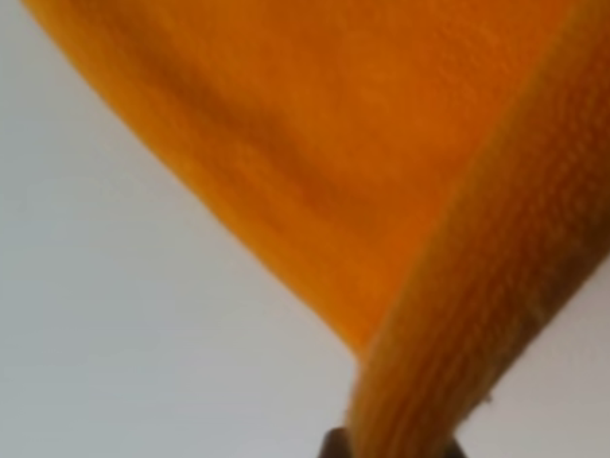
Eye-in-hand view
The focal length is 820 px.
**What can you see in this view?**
A piece of orange fabric, a plain pale surface, and small dark tips at the bottom edge that are probably the gripper's.

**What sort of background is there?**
A plain, pale grey-white surface

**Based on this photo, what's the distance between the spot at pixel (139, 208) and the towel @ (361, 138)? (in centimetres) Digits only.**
10.2

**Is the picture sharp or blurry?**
It's quite blurry, with soft edges and little fine detail.

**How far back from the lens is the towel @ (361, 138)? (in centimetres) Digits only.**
22.4

